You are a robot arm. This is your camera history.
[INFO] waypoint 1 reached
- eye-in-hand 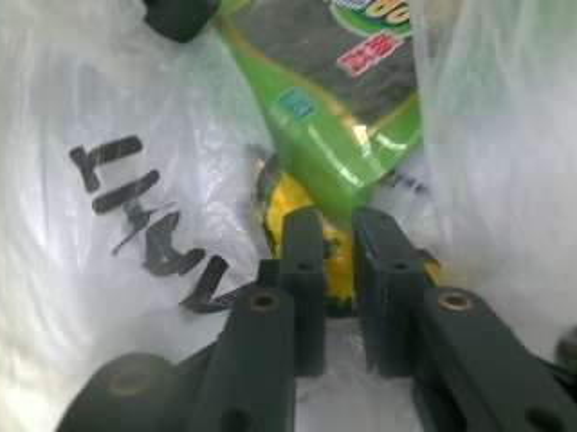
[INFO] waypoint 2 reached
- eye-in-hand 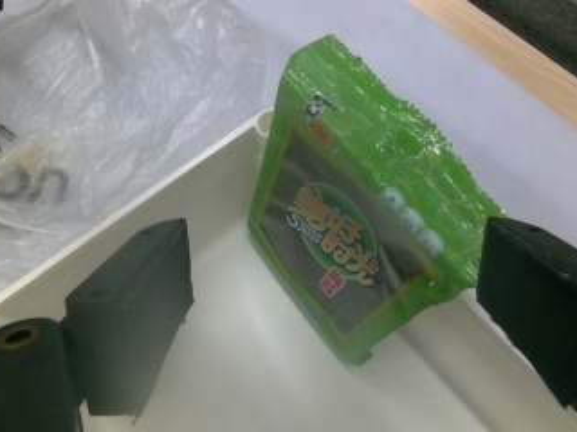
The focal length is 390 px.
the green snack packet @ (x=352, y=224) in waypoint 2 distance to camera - 161 mm
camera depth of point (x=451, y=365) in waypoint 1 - 56 mm
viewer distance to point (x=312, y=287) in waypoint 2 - 211 mm
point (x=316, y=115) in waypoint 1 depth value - 125 mm
